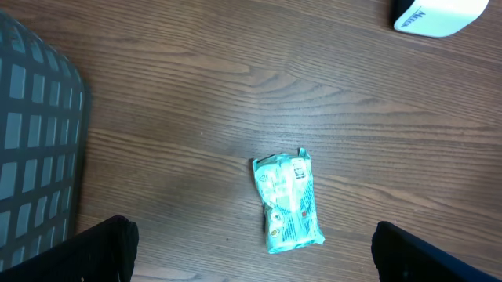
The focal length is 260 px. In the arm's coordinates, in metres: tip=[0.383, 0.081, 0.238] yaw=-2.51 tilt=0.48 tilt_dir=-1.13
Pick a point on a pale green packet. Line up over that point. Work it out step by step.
Pale green packet: pixel (283, 171)
Going straight down, the gripper lands at: (232, 169)
Error right in the picture ≈ 0.065 m
Error up in the picture ≈ 0.001 m
Picture right, in the arm's axes = (cos(yaw), sin(yaw)) = (cos(-2.51), sin(-2.51)) = (-0.807, -0.590)
Picture up, in the arm's axes = (-sin(yaw), cos(yaw)) = (0.590, -0.807)
Move = error right × picture right + error up × picture up = 0.065 × (-0.807, -0.590) + 0.001 × (0.590, -0.807) = (-0.052, -0.039) m
Target = tip + move = (0.383, 0.081) + (-0.052, -0.039) = (0.331, 0.042) m
Distance to move = √((-0.052)² + (-0.039)²) = 0.065 m
Lined up to begin with (within 0.02 m)? 0.065 ≥ 0.02, so no
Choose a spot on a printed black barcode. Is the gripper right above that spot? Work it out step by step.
Printed black barcode: pixel (296, 164)
Going straight down, the gripper lands at: (232, 169)
Error right in the picture ≈ 0.082 m
Error up in the picture ≈ 0.009 m
Picture right, in the arm's axes = (cos(yaw), sin(yaw)) = (cos(-2.51), sin(-2.51)) = (-0.807, -0.590)
Picture up, in the arm's axes = (-sin(yaw), cos(yaw)) = (0.590, -0.807)
Move = error right × picture right + error up × picture up = 0.082 × (-0.807, -0.590) + 0.009 × (0.590, -0.807) = (-0.061, -0.056) m
Target = tip + move = (0.383, 0.081) + (-0.061, -0.056) = (0.322, 0.025) m
Distance to move = √((-0.061)² + (-0.056)²) = 0.083 m
Lined up (within 0.02 m)? 0.083 ≥ 0.02, so no
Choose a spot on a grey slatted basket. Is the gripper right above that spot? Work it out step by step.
Grey slatted basket: pixel (44, 90)
Going straight down, the gripper lands at: (232, 169)
Error right in the picture ≈ -0.162 m
Error up in the picture ≈ 0.076 m
Picture right, in the arm's axes = (cos(yaw), sin(yaw)) = (cos(-2.51), sin(-2.51)) = (-0.807, -0.590)
Picture up, in the arm's axes = (-sin(yaw), cos(yaw)) = (0.590, -0.807)
Move = error right × picture right + error up × picture up = -0.162 × (-0.807, -0.590) + 0.076 × (0.590, -0.807) = (0.176, 0.034) m
Target = tip + move = (0.383, 0.081) + (0.176, 0.034) = (0.559, 0.115) m
Distance to move = √(0.176² + 0.034²) = 0.179 m
Lined up (within 0.02 m)? 0.179 ≥ 0.02, so no
